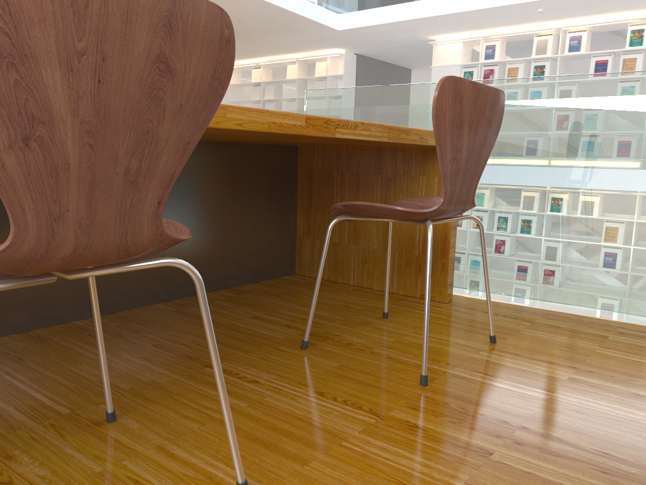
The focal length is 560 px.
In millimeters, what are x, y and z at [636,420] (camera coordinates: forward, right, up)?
(1129, 632, -358)

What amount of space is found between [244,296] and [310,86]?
12.8 metres

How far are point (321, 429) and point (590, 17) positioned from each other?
292 inches

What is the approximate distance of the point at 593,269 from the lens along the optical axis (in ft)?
6.10

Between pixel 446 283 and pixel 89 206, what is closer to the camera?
pixel 89 206

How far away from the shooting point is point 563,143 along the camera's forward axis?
73.6 inches

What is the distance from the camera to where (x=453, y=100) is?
124cm

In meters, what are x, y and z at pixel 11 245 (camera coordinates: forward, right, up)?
(0.58, -0.32, 0.00)

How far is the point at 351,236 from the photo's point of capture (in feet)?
7.41

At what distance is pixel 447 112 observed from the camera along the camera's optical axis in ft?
4.06

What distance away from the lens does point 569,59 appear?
7449 millimetres

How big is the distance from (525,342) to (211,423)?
0.96 meters

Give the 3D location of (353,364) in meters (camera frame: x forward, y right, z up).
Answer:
(1.40, 0.08, -0.30)

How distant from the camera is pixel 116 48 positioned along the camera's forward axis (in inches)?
23.6

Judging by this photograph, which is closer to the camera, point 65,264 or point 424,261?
point 65,264

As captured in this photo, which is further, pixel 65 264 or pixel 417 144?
pixel 417 144

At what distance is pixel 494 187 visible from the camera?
6.61 ft

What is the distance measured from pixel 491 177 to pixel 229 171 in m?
0.96

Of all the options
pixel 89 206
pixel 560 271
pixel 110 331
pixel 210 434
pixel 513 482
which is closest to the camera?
pixel 89 206

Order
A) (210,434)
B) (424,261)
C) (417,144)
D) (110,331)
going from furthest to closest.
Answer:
(424,261)
(417,144)
(110,331)
(210,434)

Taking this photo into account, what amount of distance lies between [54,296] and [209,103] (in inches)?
45.3

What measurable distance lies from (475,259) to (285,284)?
2.45ft

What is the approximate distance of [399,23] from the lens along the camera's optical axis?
7.46 metres
